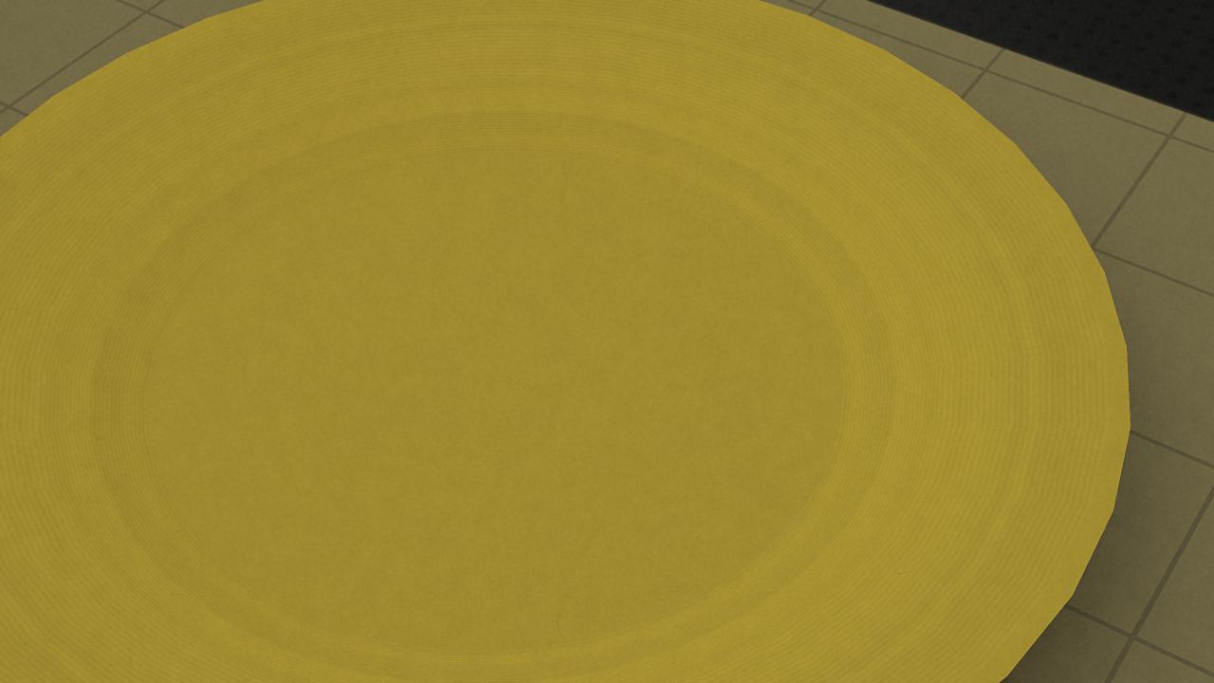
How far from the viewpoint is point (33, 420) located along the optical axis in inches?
10.86

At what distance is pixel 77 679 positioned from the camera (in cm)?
23.8

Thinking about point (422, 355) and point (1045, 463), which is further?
point (422, 355)

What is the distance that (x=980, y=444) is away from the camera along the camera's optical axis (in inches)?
10.66

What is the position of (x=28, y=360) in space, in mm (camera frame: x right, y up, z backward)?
(-89, -3, -284)

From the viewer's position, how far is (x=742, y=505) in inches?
10.73

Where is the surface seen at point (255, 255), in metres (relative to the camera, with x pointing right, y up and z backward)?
(-0.059, 0.014, -0.312)

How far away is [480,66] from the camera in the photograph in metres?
0.339

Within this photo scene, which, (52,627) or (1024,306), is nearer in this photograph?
(52,627)

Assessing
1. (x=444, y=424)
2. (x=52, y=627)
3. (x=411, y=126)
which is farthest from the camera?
(x=411, y=126)

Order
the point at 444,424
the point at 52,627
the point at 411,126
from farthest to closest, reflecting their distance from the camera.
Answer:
the point at 411,126 → the point at 444,424 → the point at 52,627

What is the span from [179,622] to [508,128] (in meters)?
0.120

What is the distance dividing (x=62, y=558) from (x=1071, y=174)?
0.615 ft

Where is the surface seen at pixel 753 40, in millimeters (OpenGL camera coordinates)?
(27, 55, -338)

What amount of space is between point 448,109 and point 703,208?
5.1cm

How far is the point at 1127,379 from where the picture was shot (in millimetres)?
274

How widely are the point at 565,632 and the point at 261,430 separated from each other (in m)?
0.061

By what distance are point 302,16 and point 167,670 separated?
143 millimetres

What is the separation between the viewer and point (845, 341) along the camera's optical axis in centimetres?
29.6

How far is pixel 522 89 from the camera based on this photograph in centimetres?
33.7

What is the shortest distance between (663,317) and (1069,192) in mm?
82

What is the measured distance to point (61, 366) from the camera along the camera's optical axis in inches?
11.24

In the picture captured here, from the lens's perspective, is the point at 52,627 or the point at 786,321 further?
the point at 786,321
